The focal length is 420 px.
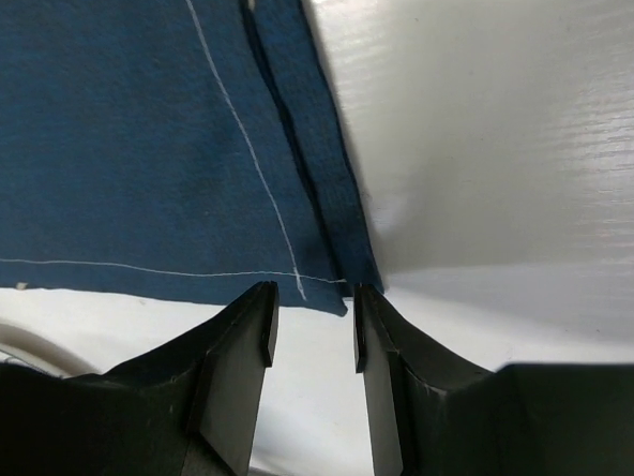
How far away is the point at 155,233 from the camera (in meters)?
0.18

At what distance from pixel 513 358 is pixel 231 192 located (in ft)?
0.40

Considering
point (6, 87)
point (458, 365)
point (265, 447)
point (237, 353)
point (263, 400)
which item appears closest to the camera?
point (458, 365)

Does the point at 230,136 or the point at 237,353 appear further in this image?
the point at 230,136

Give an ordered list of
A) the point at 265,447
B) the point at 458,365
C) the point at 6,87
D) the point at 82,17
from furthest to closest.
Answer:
the point at 265,447 → the point at 6,87 → the point at 82,17 → the point at 458,365

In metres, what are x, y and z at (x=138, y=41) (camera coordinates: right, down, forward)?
(-0.053, -0.058, 0.125)

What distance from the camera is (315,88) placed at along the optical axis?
115mm

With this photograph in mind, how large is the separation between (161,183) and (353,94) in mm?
86

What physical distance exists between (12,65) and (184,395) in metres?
0.15

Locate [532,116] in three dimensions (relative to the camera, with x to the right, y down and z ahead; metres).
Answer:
(0.052, -0.030, 0.100)

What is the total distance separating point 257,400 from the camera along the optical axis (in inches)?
5.00

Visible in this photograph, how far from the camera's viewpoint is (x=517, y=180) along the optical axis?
0.11 meters

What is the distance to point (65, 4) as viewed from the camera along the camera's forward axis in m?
0.13

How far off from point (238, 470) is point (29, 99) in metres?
0.15

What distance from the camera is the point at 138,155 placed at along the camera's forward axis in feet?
0.51

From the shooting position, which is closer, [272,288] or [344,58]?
[344,58]

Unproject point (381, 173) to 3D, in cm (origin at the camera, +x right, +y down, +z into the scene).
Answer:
(1.9, -1.9, 12.5)

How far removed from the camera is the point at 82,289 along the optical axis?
0.24 meters

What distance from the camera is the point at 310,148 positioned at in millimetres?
128

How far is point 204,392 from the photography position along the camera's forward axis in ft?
0.24

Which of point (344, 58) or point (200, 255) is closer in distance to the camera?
point (344, 58)

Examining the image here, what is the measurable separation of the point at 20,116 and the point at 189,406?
15.5 cm

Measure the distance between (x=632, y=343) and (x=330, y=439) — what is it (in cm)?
18.2
